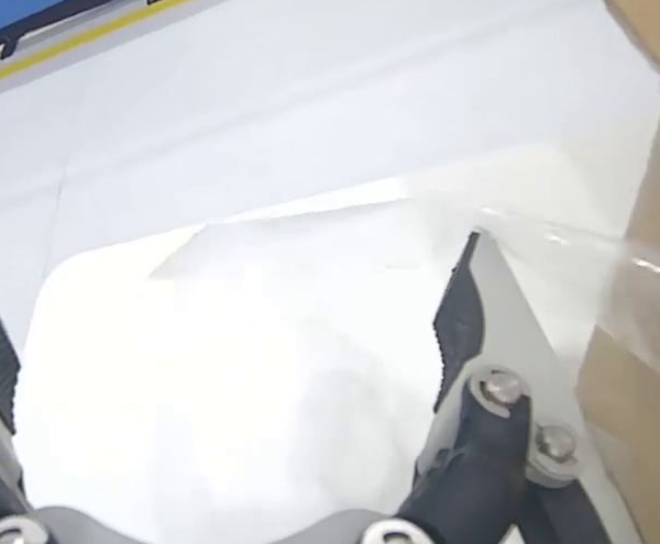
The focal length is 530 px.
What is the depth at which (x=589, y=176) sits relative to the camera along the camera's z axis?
0.30 metres

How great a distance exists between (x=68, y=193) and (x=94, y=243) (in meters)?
0.24

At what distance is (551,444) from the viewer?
0.09 m

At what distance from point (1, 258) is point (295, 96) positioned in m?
0.89

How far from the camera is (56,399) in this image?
285 millimetres

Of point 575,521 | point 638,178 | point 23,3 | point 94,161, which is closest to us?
point 575,521

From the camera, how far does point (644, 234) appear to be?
0.15m

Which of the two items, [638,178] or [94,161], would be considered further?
[94,161]

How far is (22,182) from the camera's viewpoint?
138.9 cm

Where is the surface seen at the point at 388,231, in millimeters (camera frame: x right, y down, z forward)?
(32, -23, 305)

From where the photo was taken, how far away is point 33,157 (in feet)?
4.74

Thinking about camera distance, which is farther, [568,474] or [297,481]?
[297,481]

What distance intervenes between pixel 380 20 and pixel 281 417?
4.657 feet

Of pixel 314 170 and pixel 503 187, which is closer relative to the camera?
pixel 503 187

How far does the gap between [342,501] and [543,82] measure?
116.7 centimetres

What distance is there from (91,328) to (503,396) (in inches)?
10.74

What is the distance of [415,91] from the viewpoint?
1260 millimetres

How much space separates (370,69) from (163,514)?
1.27m

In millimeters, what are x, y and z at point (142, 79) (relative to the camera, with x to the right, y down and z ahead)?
(-583, -615, 1553)

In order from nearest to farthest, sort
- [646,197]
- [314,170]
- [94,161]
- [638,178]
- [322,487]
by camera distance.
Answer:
[646,197] < [322,487] < [638,178] < [314,170] < [94,161]

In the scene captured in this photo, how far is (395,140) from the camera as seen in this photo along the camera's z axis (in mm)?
1187

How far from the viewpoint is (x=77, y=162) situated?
138.7cm

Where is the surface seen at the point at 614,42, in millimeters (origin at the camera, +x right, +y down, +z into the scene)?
(607, -495, 1216)
